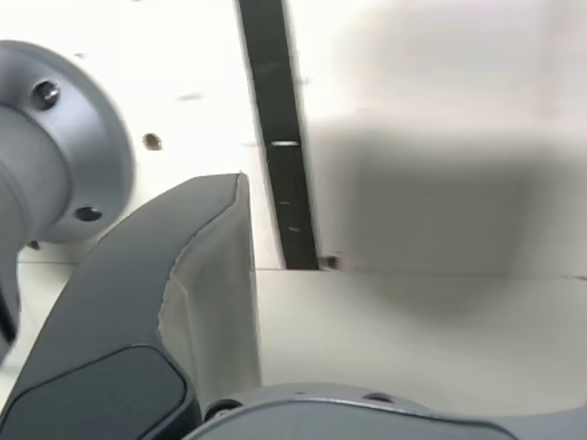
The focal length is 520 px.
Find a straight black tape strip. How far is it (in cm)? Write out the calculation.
Location: (274, 106)
Opposite edges: (255, 106), (298, 99)
Apparent size = √((298 - 255)² + (106 - 99)²) = 44 px
Actual size ≈ 1.9 cm
Distance = focal length × actual size / apparent size = 520 × 1.9 / 44 = 22.5 cm
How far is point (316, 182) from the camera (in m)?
0.233
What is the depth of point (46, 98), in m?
0.228
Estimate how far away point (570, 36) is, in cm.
17.7
